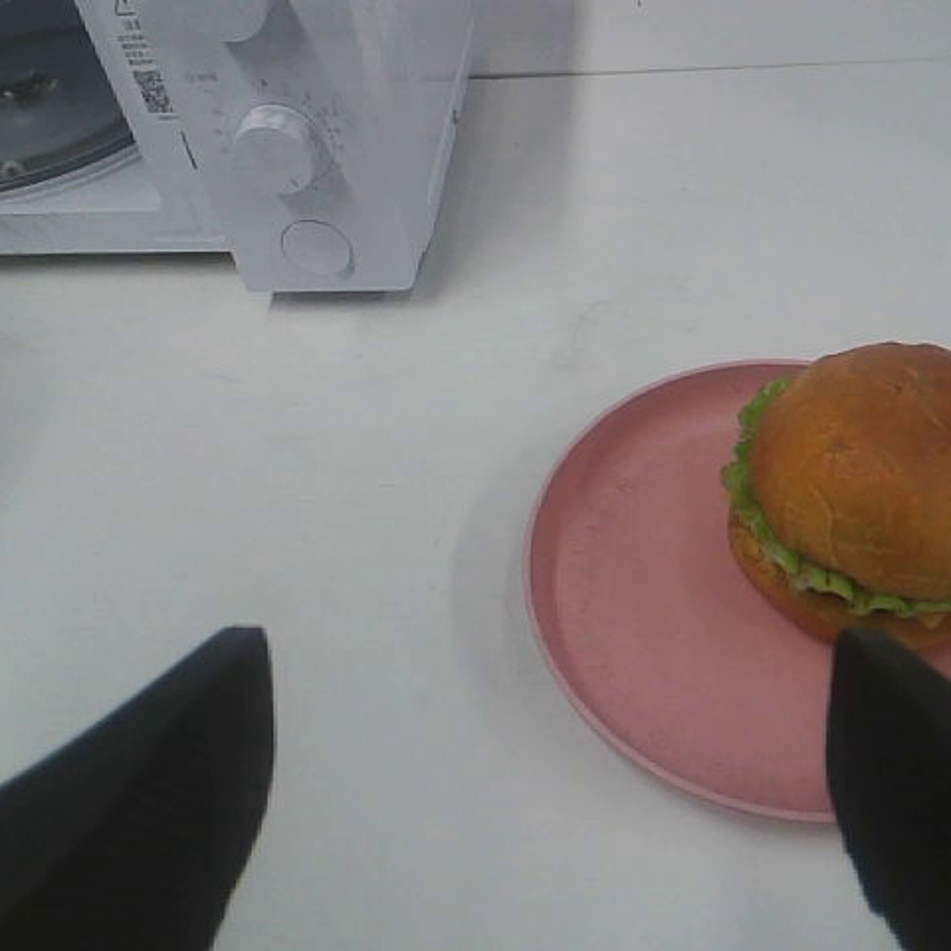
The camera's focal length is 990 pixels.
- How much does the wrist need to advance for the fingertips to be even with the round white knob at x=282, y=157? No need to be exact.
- 37 cm
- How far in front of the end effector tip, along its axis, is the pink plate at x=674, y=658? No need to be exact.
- 23 cm
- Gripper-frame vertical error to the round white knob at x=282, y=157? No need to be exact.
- 3 cm up
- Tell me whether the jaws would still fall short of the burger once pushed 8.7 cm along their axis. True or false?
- true
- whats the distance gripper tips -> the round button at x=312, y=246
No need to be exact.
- 43 cm
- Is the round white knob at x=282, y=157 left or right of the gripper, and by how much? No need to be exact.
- 12 cm left
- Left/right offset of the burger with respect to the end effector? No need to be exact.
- 11 cm right
